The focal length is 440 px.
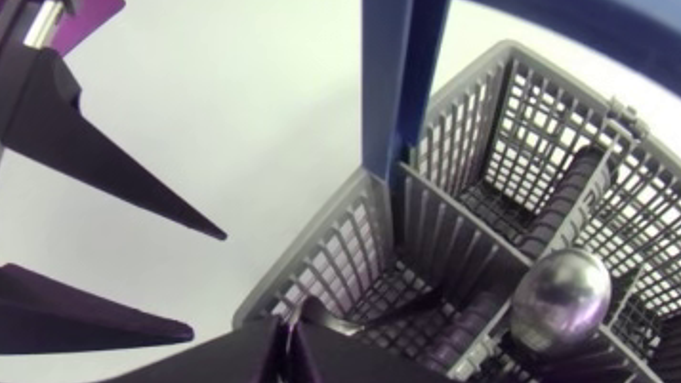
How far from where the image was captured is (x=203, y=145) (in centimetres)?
30.2

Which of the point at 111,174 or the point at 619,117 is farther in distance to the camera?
the point at 619,117

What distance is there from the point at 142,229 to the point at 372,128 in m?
0.22

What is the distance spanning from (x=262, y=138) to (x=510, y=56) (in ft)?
0.61

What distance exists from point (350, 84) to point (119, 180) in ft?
0.72

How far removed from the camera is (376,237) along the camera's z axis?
17.5cm

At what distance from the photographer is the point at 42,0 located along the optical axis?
0.359 ft

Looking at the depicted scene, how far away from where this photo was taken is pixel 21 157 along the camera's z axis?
1.093 feet

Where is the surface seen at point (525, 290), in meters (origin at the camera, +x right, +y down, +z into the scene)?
(0.055, 0.028, 0.118)

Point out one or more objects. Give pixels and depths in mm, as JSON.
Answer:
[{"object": "spoon bowl", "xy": [559, 296], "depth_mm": 108}]

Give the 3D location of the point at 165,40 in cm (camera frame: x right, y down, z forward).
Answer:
(-16.0, -14.3, 36.5)

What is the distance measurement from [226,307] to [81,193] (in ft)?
0.54

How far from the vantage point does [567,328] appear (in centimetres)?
10.7

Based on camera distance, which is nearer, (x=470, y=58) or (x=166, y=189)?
(x=166, y=189)

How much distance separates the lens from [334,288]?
170 millimetres

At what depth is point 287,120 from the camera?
0.30 meters

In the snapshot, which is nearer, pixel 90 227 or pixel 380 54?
pixel 380 54

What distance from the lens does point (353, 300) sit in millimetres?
203
